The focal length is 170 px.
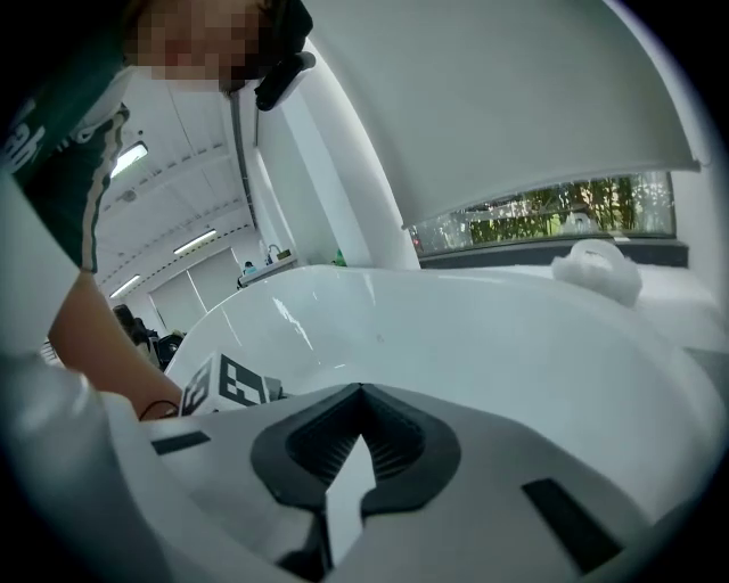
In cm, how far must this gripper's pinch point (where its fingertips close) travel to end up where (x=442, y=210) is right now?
47.7

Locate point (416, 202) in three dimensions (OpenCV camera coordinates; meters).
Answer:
(0.155, -0.286, 0.479)

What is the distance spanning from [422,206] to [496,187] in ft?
0.733

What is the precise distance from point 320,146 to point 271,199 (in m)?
1.679

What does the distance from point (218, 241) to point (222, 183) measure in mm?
2560

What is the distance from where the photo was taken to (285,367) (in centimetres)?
76.6

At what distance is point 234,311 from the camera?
724mm

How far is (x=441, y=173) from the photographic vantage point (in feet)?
1.210

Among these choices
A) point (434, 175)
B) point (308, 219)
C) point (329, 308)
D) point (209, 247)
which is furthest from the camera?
point (209, 247)

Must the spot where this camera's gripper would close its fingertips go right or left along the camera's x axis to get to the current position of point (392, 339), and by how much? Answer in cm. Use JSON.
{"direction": "right", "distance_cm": 8.0}

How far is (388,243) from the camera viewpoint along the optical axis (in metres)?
0.561

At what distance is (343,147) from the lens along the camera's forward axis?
0.453 m

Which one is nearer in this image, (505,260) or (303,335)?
(505,260)

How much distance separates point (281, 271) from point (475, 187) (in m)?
1.299

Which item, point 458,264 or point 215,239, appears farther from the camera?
point 215,239

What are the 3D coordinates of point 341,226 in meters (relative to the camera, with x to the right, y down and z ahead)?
(-0.088, -0.246, 0.584)

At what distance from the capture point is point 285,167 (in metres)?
1.117

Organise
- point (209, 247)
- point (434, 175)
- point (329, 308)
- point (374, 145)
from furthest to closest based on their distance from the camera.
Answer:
point (209, 247)
point (329, 308)
point (374, 145)
point (434, 175)

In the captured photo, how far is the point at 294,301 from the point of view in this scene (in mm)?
814

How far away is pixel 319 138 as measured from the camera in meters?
0.425

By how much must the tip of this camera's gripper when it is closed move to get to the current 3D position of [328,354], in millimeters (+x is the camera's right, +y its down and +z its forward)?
(-169, 230, 674)

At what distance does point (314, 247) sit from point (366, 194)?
990 mm

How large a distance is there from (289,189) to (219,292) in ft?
15.093

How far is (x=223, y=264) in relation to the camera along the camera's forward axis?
4051mm

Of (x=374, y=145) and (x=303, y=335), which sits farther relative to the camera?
(x=303, y=335)

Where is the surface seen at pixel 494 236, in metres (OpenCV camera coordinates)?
(0.432, -0.197, 0.480)

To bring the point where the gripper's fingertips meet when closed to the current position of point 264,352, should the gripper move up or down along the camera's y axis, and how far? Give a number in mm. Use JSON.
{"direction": "down", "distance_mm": 229}
